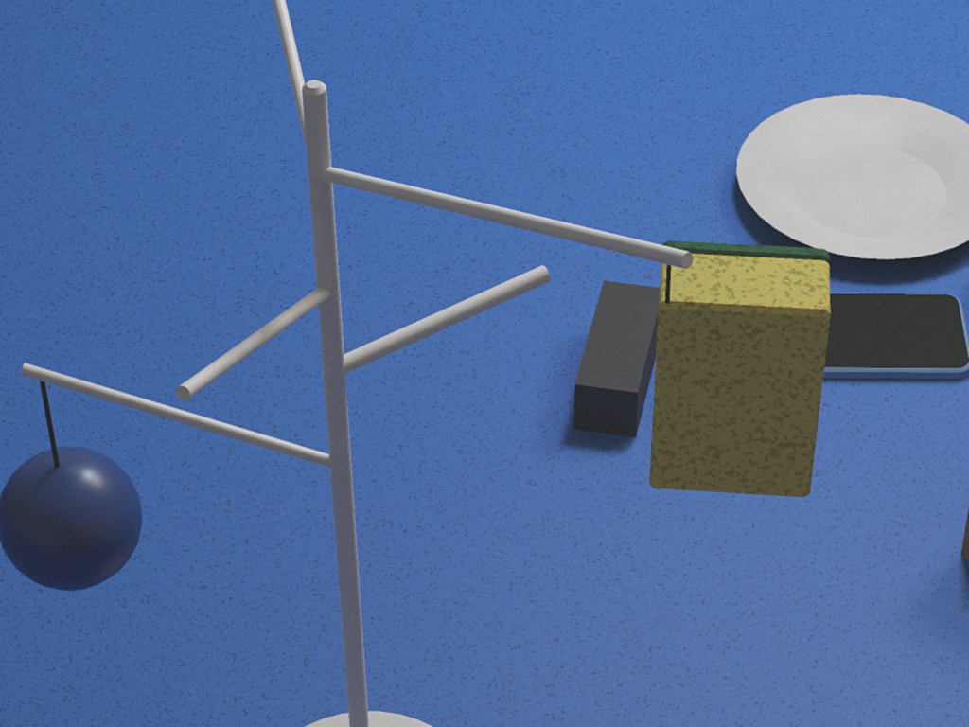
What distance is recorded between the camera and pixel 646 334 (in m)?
1.509

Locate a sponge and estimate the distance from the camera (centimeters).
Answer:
(740, 369), 91.9 centimeters

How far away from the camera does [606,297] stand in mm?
1535

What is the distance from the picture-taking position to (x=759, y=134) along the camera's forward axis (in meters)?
1.688

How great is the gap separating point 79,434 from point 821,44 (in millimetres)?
627

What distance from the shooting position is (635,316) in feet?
4.990

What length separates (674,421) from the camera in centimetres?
93.9

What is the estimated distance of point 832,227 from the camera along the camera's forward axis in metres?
1.634

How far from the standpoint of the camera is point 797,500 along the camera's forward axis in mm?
1453

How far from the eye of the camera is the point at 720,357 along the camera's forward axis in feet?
3.004

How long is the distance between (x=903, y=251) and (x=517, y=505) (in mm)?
324

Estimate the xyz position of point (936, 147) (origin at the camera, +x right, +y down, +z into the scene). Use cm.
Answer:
(30.3, -14.5, 168.8)

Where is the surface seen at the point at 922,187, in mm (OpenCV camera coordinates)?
(289, -116, 1664)

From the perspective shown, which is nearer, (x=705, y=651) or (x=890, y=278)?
(x=705, y=651)

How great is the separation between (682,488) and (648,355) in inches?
21.46

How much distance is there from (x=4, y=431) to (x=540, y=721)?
1.283ft

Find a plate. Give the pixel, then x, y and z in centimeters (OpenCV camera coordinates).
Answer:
(861, 175), at (25.1, -12.5, 167.5)

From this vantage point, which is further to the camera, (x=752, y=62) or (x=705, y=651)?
(x=752, y=62)

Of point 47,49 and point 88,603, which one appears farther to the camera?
point 47,49
